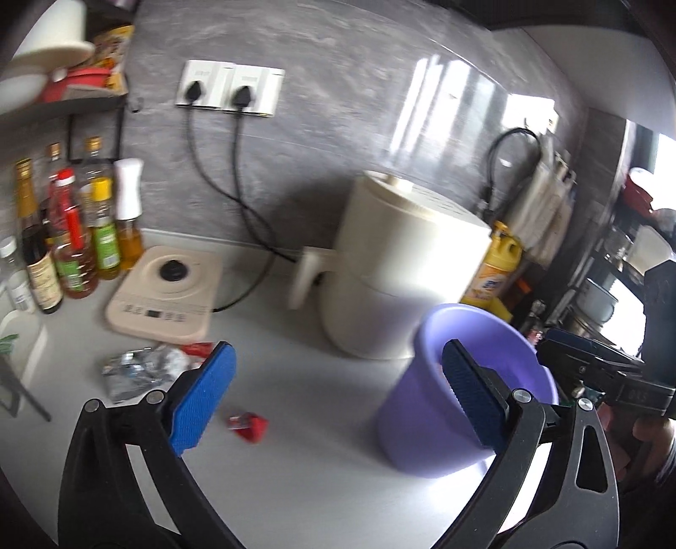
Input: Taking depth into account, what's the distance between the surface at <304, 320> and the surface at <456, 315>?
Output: Around 249mm
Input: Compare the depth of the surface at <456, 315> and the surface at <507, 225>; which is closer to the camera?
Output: The surface at <456, 315>
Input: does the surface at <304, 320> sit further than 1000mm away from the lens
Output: No
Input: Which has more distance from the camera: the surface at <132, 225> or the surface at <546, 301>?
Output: The surface at <546, 301>
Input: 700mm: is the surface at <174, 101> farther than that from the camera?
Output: No
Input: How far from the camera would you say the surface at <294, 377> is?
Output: Around 334mm
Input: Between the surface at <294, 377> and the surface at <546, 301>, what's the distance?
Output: Around 715mm
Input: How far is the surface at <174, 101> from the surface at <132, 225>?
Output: Around 234mm
